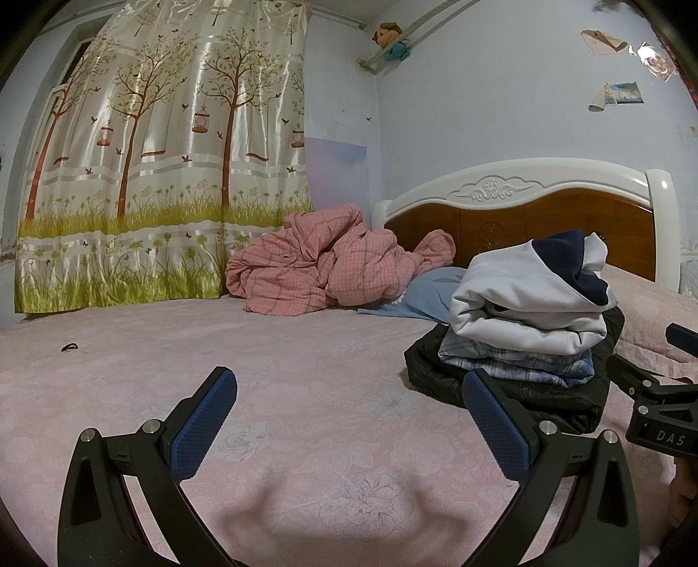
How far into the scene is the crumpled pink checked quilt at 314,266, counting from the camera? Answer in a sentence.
Looking through the camera, the crumpled pink checked quilt at 314,266 is about 91.4 centimetres away.

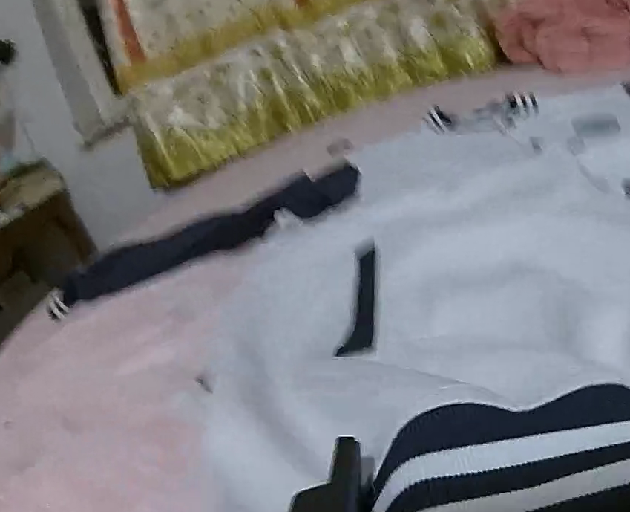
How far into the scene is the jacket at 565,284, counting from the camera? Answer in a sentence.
Looking through the camera, the jacket at 565,284 is about 18.2 centimetres away.

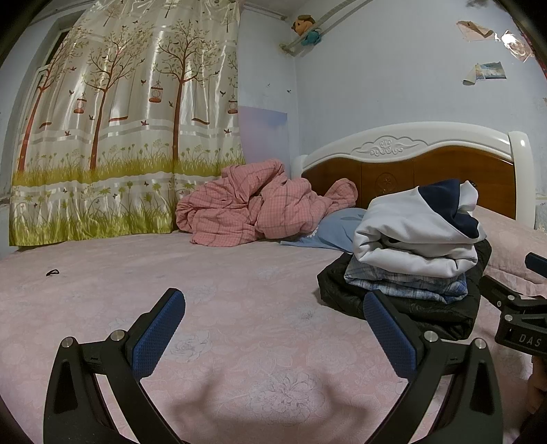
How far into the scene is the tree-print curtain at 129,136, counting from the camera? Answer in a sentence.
Looking through the camera, the tree-print curtain at 129,136 is about 85.9 centimetres away.

